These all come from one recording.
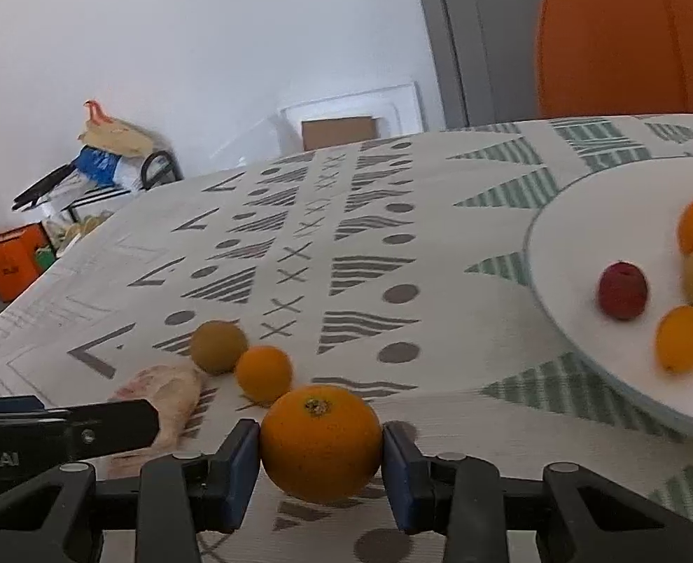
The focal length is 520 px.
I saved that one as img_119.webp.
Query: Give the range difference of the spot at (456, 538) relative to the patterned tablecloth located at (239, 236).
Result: -316 mm
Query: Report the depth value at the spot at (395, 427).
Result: 124 mm
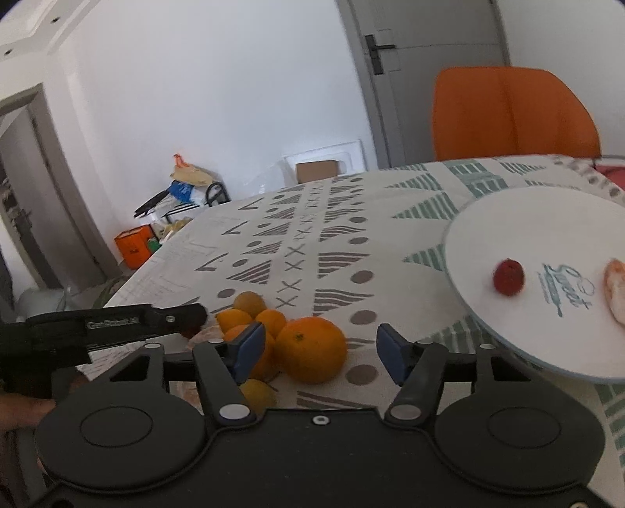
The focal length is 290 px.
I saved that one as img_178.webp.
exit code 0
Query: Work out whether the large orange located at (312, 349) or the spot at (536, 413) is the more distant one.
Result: the large orange located at (312, 349)
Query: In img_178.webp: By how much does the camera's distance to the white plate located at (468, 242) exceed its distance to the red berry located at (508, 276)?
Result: 27 mm
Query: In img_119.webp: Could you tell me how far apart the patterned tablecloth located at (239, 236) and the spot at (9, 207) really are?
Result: 2362 mm
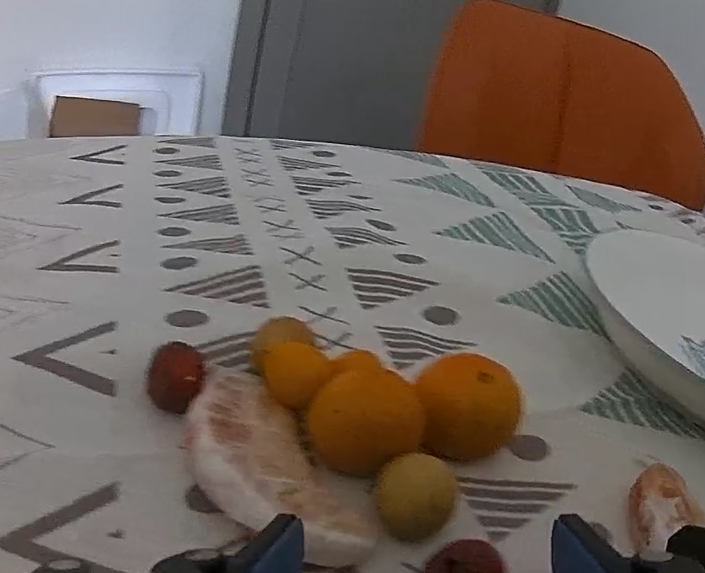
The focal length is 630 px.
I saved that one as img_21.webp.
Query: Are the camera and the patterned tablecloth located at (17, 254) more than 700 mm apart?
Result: no
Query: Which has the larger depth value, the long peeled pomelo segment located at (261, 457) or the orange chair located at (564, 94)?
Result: the orange chair
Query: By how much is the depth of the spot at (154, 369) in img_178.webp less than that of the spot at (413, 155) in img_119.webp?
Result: 367 mm
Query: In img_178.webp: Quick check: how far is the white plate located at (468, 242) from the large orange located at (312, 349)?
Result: 134 mm
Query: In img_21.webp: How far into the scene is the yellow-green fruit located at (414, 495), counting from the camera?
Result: 185 mm
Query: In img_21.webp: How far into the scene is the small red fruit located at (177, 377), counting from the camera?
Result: 216 mm
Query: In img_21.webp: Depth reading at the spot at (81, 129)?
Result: 1530 mm
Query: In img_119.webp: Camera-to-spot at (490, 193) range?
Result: 339 mm
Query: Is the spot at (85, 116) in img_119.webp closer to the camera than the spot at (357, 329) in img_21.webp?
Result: no
